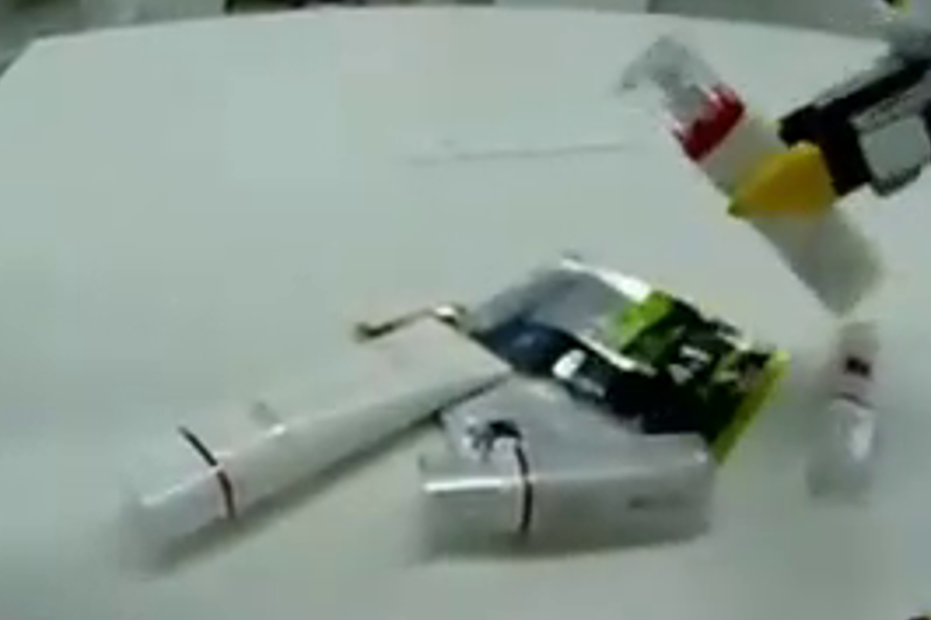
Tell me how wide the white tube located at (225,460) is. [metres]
0.041
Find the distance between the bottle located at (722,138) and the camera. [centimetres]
32.2
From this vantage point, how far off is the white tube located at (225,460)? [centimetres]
27.8
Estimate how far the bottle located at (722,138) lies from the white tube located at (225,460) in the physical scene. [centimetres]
25.6
